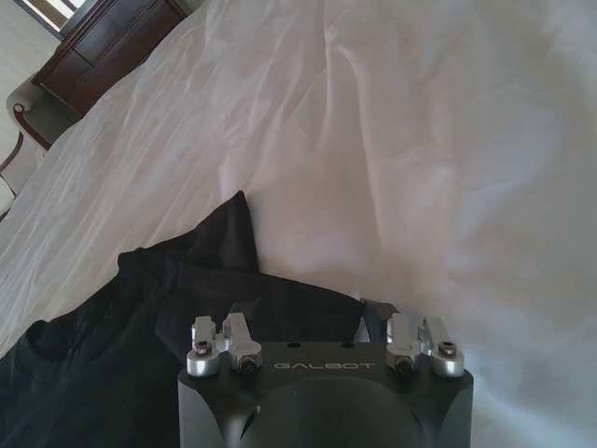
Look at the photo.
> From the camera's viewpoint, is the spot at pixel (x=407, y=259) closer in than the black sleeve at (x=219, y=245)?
yep
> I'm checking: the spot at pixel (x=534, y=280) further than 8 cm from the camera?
yep
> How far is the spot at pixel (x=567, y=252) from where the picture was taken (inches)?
around 5.8 in
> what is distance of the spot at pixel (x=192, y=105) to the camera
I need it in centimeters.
around 57.9 cm
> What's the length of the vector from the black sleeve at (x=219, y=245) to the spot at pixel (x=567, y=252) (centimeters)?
around 23.8 cm
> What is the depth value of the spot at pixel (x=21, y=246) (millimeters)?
around 791 mm
